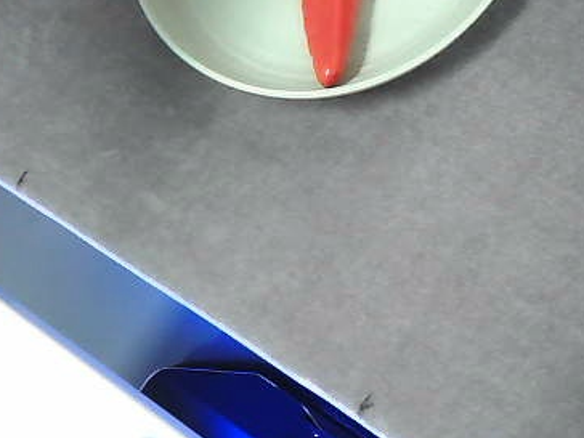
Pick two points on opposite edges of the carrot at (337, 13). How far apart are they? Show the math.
Physical size ≈ 2.6 cm
Endpoints: (304, 13), (358, 13)
Size in the image = 358 - 304 = 54 px
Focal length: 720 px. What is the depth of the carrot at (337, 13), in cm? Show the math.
Distance = focal length * physical size / size in the image = 720 * 2.6 / 54 = 34.7 cm
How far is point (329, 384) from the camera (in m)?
0.332
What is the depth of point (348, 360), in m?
0.332
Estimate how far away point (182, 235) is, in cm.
35.9
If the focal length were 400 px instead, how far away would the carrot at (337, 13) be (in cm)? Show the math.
Distance = focal length * physical size / size in the image = 400 * 2.6 / 54 = 19.3 cm
